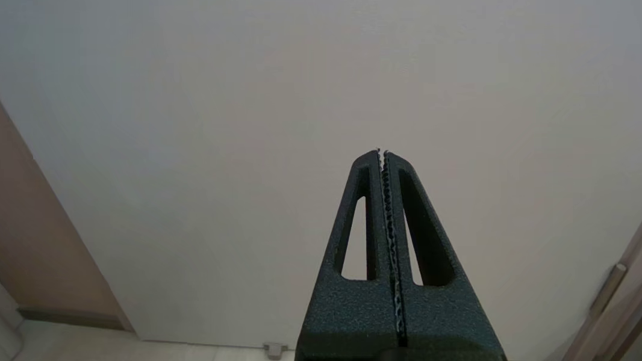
Query: Guess how far the spot at column 621, row 156 is from the lens. I need it in cm.
Result: 46.3 cm
Query: Judge whether the spot at column 227, row 220 lies more than 40 cm away from the camera. Reply YES or NO.
Result: YES
Query: Tell me the distance between the camera and the spot at column 60, row 36. I need it in cm.
Result: 49.6 cm
Query: distance from camera to the spot at column 294, row 224 (cm)?
Result: 61.8 cm
Query: Quick one: depth of the spot at column 253, row 165 (cm)?
Result: 56.4 cm
Query: What distance is the spot at column 221, row 244 from the camera at (cm)?
Result: 67.4 cm
Query: In this image, is the spot at column 312, row 61 over 78 cm away from the camera? Reply YES or NO.
Result: NO
